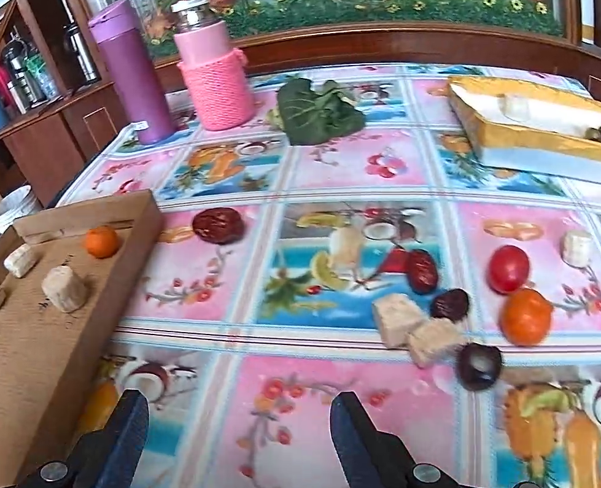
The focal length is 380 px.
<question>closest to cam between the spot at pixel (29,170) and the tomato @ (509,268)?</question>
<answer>tomato @ (509,268)</answer>
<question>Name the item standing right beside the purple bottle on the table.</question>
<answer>a pink bottle</answer>
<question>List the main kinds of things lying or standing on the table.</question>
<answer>bottles, leafy greens, small fruits, pale cubes, two boxes</answer>
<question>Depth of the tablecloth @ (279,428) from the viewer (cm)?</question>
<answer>17.7</answer>
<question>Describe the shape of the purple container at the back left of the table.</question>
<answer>It is a tall, roughly cylindrical shape.</answer>
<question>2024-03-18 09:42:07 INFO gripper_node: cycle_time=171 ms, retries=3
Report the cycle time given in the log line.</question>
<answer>171 ms</answer>
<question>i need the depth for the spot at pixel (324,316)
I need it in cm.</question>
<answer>23.1</answer>
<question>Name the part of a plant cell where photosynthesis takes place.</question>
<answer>the chloroplast</answer>
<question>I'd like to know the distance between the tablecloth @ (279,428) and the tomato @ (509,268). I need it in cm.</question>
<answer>16.7</answer>
